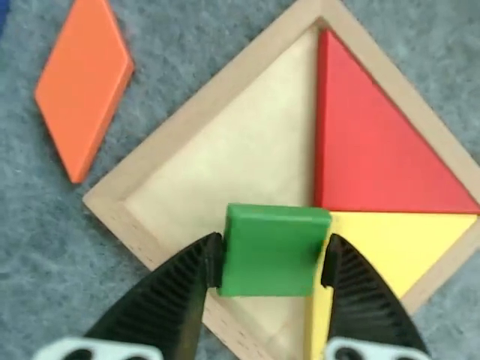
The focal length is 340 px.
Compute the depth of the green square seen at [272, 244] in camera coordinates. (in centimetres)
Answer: Maybe 11.4 cm.
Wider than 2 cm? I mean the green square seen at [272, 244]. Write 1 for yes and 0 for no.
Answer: 1
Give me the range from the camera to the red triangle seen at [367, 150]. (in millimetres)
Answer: Maybe 131 mm.
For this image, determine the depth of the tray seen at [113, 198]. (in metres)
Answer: About 0.120 m.
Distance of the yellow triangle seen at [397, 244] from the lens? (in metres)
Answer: Its depth is about 0.135 m.
